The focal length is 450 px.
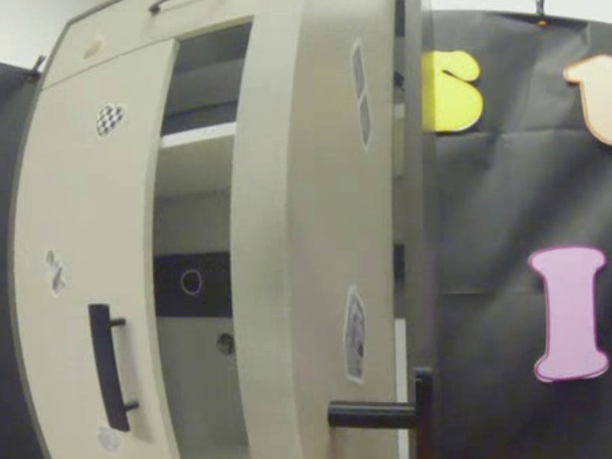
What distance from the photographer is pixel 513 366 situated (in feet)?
2.29

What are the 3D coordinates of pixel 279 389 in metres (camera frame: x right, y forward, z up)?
(-0.009, 0.130, -0.055)

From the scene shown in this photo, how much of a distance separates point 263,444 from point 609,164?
2.909 ft

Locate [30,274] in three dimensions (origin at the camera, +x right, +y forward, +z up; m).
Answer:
(-0.259, 0.357, -0.023)

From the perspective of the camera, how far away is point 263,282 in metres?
0.14

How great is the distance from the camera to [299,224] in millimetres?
145

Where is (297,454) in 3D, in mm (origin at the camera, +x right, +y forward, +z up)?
(-6, 125, -79)

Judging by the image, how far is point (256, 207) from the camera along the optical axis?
0.462 feet

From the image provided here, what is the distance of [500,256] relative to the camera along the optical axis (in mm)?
743

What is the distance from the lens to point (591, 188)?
2.412ft

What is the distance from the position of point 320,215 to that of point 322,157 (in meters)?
0.03

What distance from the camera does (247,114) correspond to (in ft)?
0.48

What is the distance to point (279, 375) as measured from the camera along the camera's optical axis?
5.14 inches

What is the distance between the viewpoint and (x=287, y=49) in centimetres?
14.8
